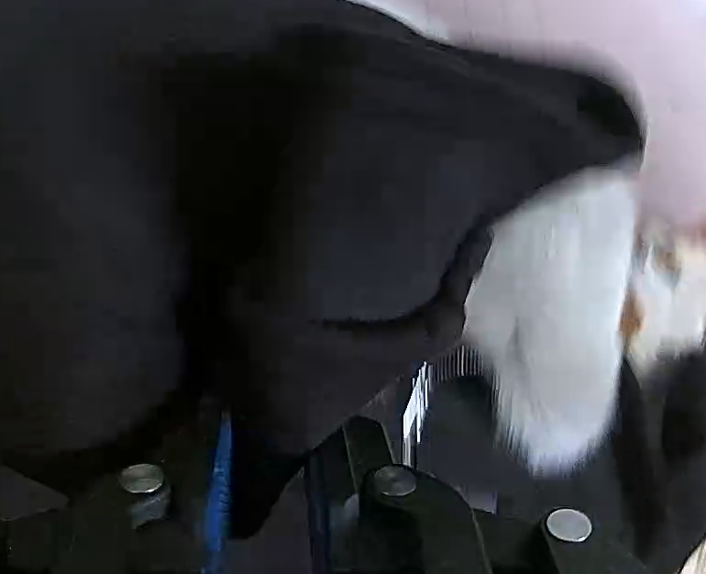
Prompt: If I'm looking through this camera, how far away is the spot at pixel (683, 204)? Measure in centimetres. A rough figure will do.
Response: 64

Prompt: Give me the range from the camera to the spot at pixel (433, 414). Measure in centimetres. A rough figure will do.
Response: 32

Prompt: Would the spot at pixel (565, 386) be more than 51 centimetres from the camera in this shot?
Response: no

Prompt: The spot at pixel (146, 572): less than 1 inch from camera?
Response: no

